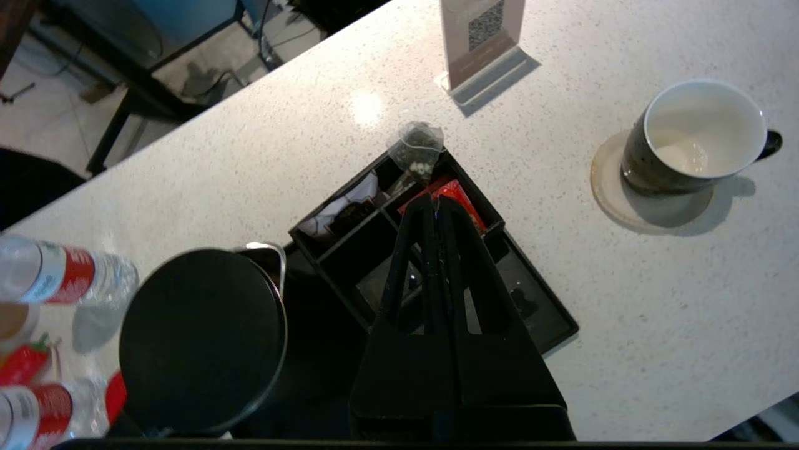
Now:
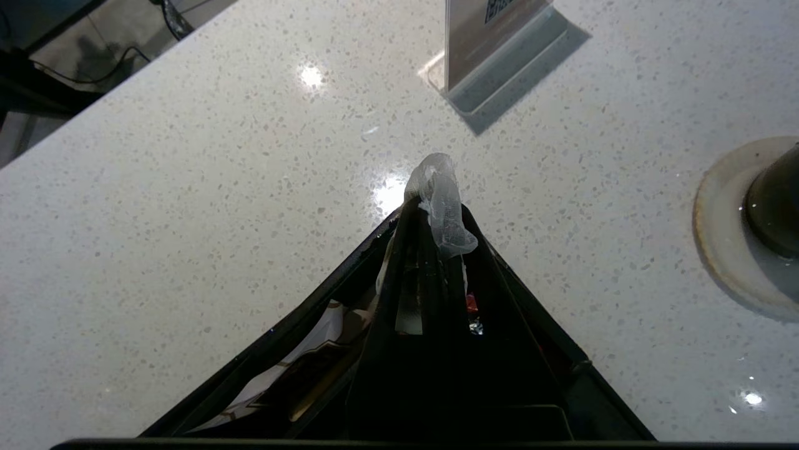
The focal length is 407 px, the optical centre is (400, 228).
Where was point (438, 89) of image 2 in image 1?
[446, 89]
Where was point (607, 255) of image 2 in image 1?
[537, 190]
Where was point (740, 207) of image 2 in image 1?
[619, 166]
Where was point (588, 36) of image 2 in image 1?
[539, 64]
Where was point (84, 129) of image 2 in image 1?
[237, 102]
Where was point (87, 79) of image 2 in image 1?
[189, 93]
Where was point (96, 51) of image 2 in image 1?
[200, 73]
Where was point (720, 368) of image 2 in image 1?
[600, 261]
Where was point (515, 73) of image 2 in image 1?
[493, 83]
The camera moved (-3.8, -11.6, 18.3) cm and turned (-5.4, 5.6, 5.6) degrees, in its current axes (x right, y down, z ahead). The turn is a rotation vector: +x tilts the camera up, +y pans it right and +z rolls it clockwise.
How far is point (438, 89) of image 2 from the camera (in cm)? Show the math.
Same point in image 1: (446, 89)
Lens distortion: small
Without the rotation = (446, 89) rotated by (5.4, -5.6, -5.6) degrees = (391, 43)
Shift in x = 391 − 438 = -47 px
Pixels from centre = 391 − 400 = -9 px
Depth = (focal length × move right − pixels from centre × move ahead) / shift = (407 × (-3.8) − (-9) × 18.3) / (-47) = (-1546.6 − (-164.7)) / (-47) = -1381.9 / (-47) = 29.4 cm
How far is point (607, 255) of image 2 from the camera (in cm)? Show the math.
Same point in image 1: (537, 190)
Lens distortion: small
Without the rotation = (537, 190) rotated by (5.4, -5.6, -5.6) degrees = (490, 141)
Shift in x = 490 − 607 = -117 px
Pixels from centre = 490 − 400 = 90 px
Depth = (focal length × move right − pixels from centre × move ahead) / shift = (407 × (-3.8) − 90 × 18.3) / (-117) = (-1546.6 − 1647) / (-117) = -3193.6 / (-117) = 27.3 cm
